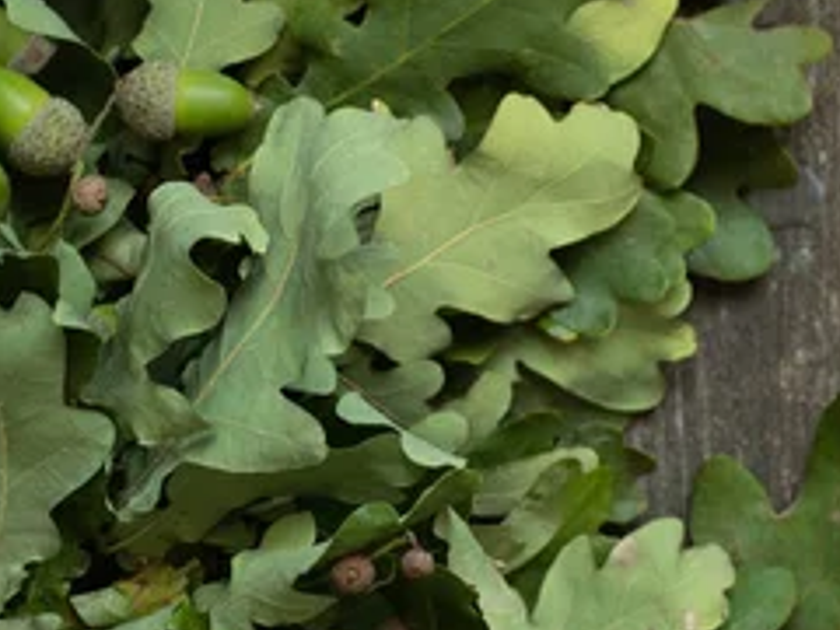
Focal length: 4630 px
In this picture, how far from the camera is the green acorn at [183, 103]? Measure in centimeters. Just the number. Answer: 99.9
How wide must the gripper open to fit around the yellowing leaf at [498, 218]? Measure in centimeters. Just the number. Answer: 5.0
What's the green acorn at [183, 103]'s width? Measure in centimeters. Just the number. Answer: 1.4
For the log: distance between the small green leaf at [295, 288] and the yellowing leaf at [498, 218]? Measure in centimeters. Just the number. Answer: 5.7
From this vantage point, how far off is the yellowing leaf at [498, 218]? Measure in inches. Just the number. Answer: 40.0
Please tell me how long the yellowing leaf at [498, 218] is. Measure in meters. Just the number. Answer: 0.074
